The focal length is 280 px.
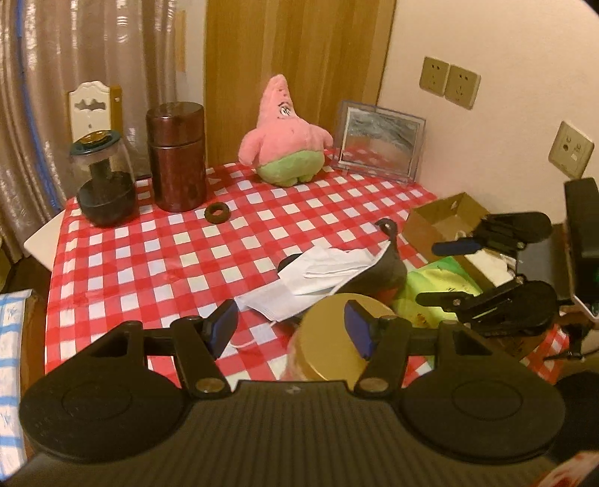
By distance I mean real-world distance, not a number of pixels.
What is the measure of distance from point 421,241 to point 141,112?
4.277 feet

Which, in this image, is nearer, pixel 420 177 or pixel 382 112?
pixel 382 112

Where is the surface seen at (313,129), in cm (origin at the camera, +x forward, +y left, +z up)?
(57.1, -4.7, 23.2)

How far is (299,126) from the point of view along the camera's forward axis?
1.767ft

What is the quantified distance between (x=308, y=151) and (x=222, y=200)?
198mm

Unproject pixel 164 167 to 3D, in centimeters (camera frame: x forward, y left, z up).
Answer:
(44.4, 22.2, 12.1)

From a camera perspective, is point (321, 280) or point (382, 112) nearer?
point (321, 280)

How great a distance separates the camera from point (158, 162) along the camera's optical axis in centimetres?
43.8

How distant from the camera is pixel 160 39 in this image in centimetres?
95.1

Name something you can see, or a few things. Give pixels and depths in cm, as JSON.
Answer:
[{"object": "pink plush", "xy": [284, 135], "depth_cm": 52.6}, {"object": "cardboard box", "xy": [446, 217], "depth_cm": 56.0}, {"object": "counter", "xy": [149, 247], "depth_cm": 42.4}]

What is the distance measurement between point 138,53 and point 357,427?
142.2cm

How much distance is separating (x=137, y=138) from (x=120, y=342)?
1406mm

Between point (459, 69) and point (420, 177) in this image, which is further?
point (420, 177)

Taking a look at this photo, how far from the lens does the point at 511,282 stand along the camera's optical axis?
18.5 centimetres

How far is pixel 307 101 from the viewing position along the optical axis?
64.2 cm

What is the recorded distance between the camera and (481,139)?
19.12 inches

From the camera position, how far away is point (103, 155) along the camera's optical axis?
0.38 metres

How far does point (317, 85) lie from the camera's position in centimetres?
62.5
